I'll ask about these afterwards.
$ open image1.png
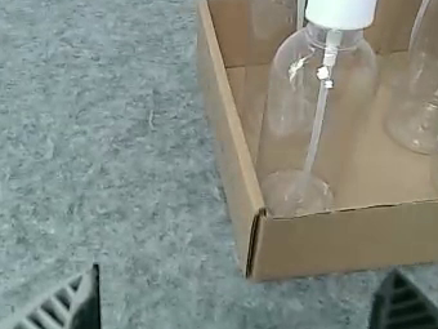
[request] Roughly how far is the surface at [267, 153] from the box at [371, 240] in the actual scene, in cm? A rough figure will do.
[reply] 6 cm.
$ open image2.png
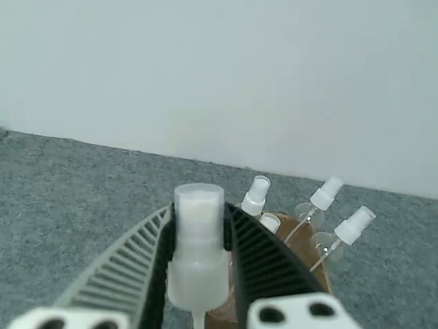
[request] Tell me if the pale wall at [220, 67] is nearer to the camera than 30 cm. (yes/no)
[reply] No.
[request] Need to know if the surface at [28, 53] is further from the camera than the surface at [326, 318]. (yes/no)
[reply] Yes.
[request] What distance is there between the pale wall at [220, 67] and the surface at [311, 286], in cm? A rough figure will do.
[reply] 43 cm.
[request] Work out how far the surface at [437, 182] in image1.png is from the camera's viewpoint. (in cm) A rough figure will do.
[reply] 30 cm.
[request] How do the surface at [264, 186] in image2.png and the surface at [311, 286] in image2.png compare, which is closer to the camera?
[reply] The surface at [311, 286] in image2.png.
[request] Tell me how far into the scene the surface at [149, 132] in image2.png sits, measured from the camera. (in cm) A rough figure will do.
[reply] 52 cm.
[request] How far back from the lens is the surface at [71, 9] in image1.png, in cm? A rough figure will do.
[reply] 38 cm.
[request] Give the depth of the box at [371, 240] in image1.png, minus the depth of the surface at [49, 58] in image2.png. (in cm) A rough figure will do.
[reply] -20 cm.
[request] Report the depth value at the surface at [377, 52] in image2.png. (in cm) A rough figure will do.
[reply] 46 cm.
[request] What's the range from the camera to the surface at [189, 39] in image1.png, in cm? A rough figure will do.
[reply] 36 cm.
